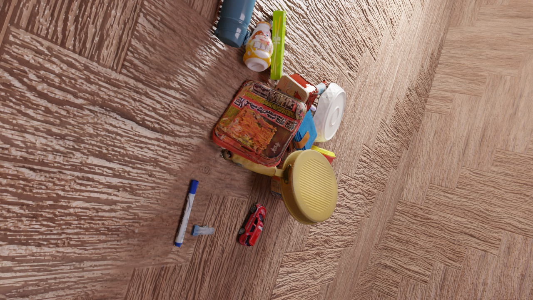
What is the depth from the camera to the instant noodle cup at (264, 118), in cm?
87.0
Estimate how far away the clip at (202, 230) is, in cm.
87.8
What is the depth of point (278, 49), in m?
0.909
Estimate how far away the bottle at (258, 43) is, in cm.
85.9
